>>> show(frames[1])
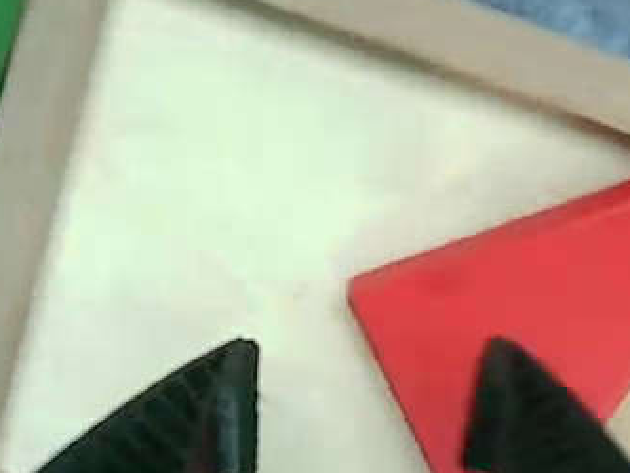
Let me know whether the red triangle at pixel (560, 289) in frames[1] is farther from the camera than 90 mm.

yes

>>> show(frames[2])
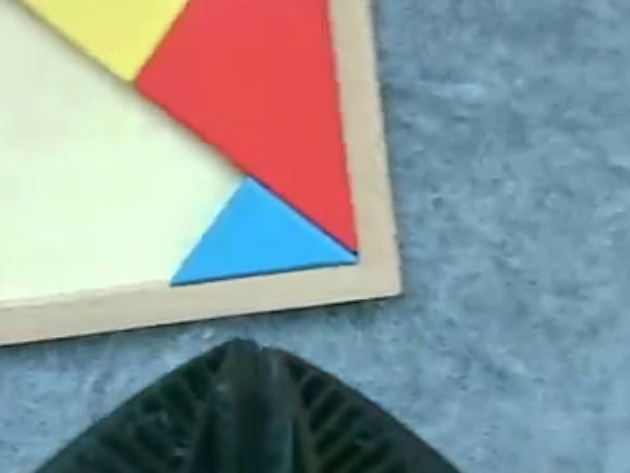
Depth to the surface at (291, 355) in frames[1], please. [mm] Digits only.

155

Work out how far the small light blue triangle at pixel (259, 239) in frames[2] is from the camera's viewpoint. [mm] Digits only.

215

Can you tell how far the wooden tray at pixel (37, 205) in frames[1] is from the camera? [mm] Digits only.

139

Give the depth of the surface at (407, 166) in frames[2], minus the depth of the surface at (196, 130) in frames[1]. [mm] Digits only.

77

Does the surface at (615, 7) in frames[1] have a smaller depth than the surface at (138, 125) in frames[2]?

yes

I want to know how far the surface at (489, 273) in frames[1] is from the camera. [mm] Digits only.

136

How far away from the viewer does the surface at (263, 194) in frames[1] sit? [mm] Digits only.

142

